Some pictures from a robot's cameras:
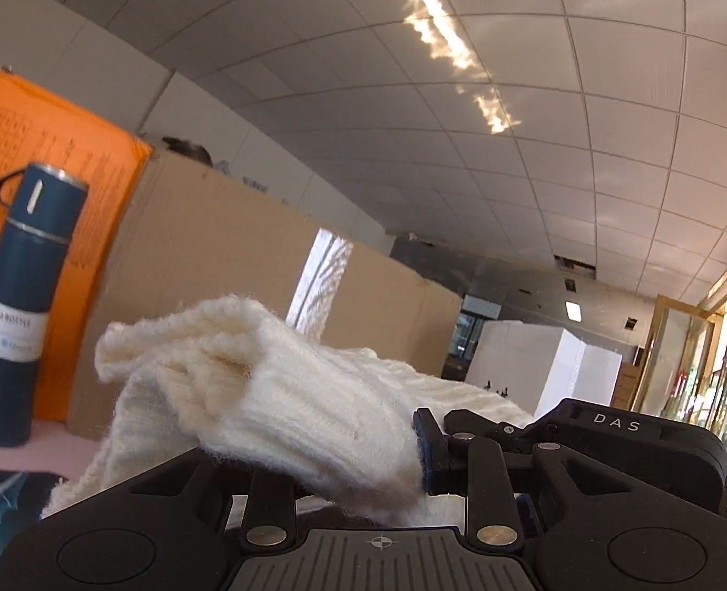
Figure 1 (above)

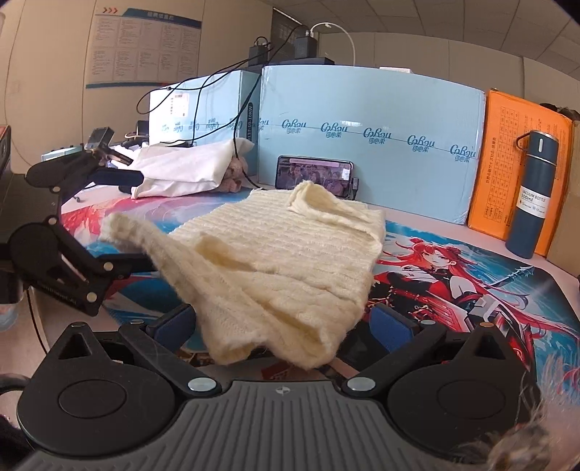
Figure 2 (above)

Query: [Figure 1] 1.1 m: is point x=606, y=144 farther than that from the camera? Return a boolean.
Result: true
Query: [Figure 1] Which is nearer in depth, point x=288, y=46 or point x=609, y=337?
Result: point x=288, y=46
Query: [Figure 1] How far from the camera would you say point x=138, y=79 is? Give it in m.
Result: 3.0 m
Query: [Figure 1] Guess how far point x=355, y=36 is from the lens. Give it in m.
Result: 2.2 m
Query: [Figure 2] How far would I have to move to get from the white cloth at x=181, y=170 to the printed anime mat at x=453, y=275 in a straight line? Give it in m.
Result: 0.5 m
